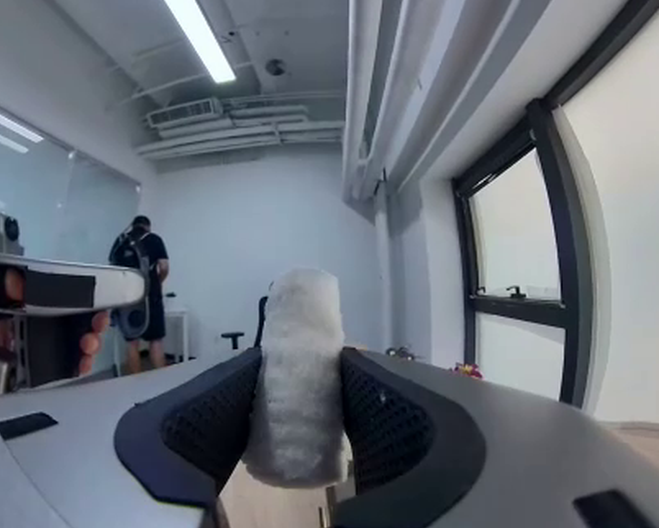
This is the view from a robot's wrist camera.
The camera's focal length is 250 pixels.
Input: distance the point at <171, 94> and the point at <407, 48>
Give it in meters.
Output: It's about 3.104 meters.
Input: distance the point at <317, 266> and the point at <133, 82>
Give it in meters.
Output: It's about 3.450 meters.
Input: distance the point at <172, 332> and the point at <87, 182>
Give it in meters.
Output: It's about 2.070 meters.
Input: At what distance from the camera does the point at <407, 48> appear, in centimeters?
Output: The depth is 75.8 centimeters.
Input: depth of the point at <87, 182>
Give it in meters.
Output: Depth: 1.833 meters.
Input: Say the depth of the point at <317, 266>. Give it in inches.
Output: It's roughly 111.0 inches from the lens.
